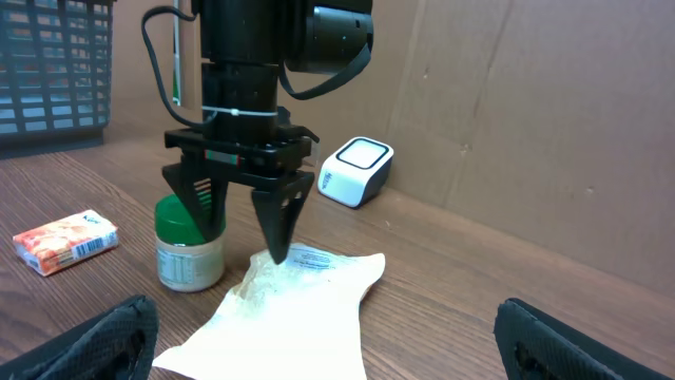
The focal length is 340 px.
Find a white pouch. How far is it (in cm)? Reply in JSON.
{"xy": [280, 334], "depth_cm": 28.8}
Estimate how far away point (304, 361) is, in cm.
26.9
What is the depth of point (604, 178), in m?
0.491
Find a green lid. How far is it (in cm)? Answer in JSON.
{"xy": [176, 230], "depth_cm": 31.1}
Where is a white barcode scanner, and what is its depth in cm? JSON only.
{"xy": [357, 167], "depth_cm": 57.5}
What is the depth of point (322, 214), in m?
0.539
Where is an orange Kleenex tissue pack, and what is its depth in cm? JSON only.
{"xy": [55, 246], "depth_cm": 34.1}
